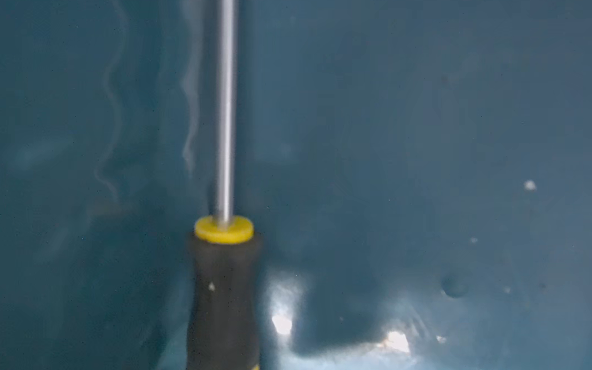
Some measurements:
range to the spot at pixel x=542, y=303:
99 millimeters
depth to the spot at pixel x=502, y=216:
94 millimeters
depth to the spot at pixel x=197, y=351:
79 millimeters
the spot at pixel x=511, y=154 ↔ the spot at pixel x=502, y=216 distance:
13 millimeters
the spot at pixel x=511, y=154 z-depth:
90 millimeters
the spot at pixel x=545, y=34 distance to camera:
83 millimeters
